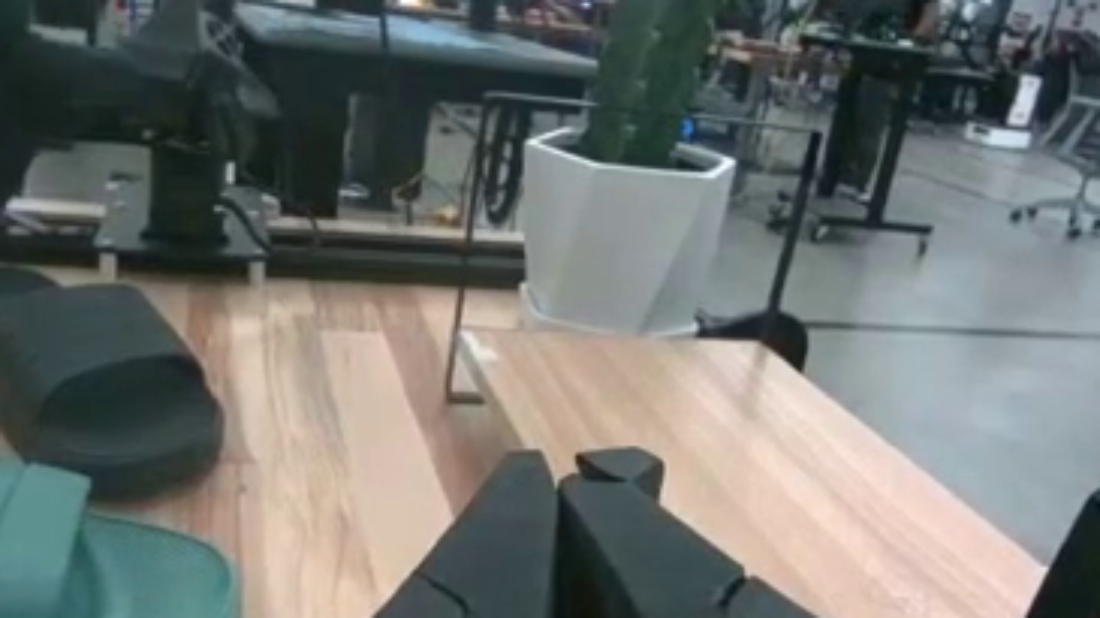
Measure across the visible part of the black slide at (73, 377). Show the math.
Real size ≈ 9.0 cm
Edge pixels: (0, 428), (161, 317)
Size in the image = √((161 - 0)² + (428 - 317)²) = 196 px
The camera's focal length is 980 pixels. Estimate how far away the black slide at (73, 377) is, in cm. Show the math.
Depth = focal length × real size / size in the image = 980 × 9.0 / 196 = 45.0 cm
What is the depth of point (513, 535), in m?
0.082
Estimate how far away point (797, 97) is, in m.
4.284
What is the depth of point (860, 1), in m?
4.081
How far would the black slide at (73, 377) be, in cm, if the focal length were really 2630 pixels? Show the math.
Depth = focal length × real size / size in the image = 2630 × 9.0 / 196 = 120.8 cm
